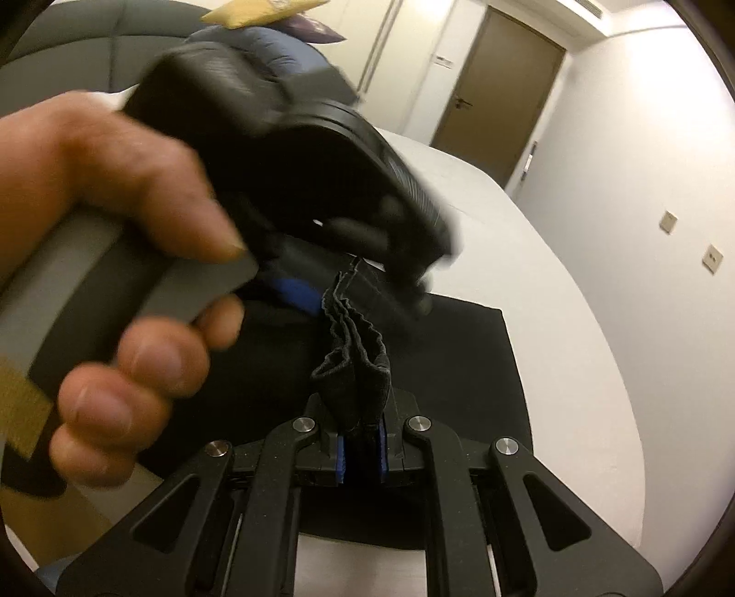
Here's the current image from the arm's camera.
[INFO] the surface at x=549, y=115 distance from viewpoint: 215.9cm
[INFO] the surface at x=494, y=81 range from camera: 200.9cm
